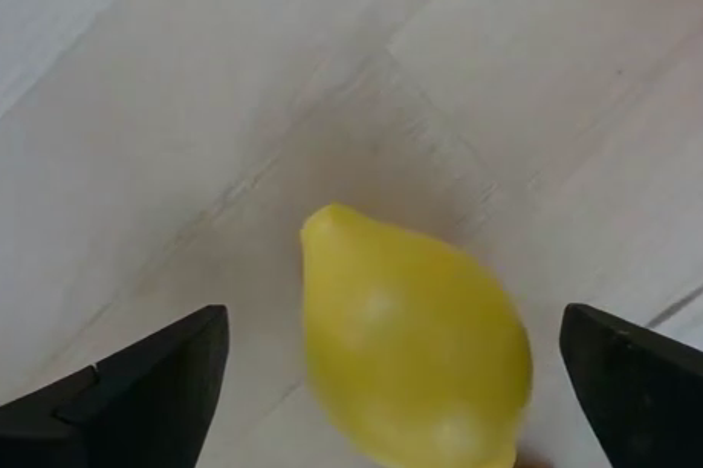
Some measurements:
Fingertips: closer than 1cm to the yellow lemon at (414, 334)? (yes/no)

no

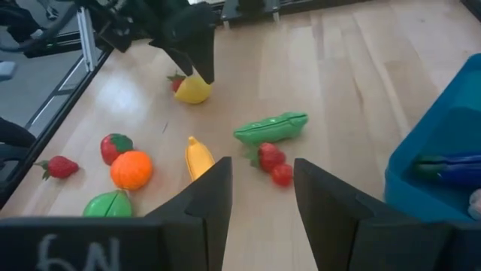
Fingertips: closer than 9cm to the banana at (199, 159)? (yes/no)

no

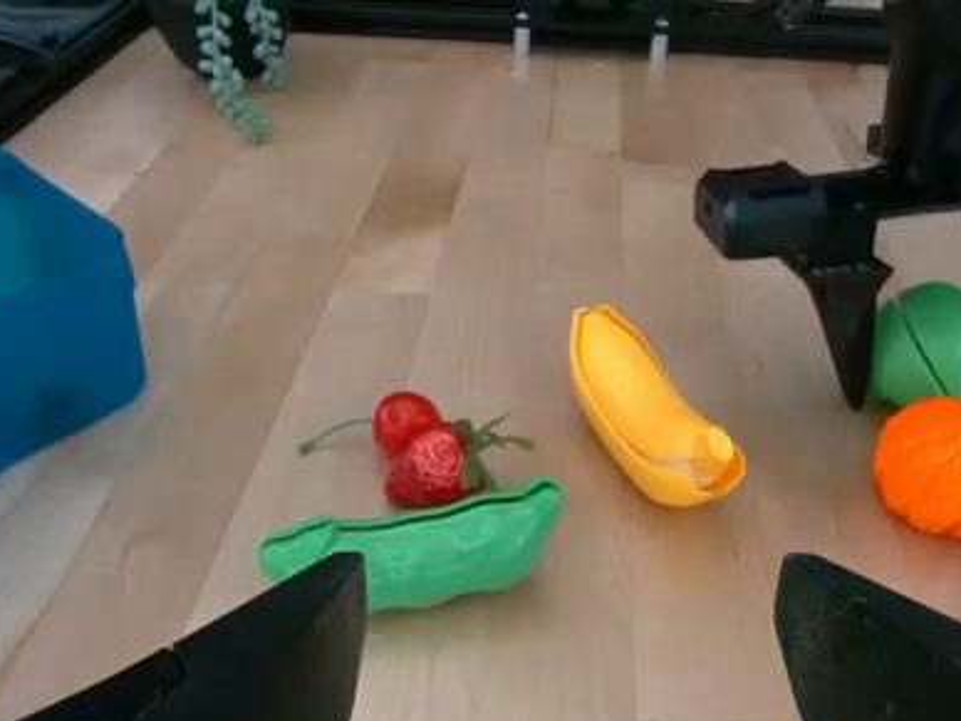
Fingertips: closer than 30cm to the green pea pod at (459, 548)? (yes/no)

yes

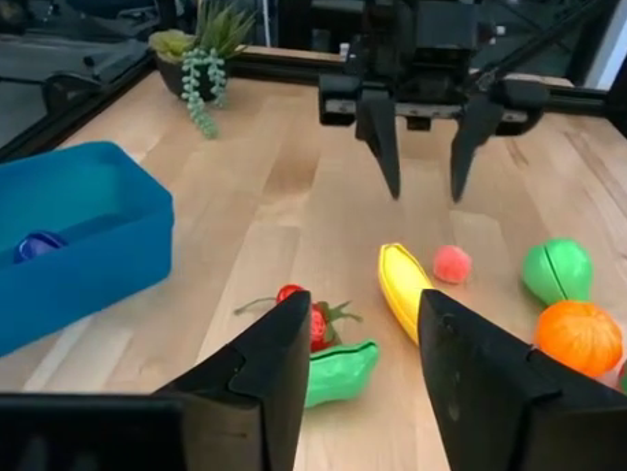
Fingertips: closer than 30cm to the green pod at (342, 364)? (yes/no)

yes

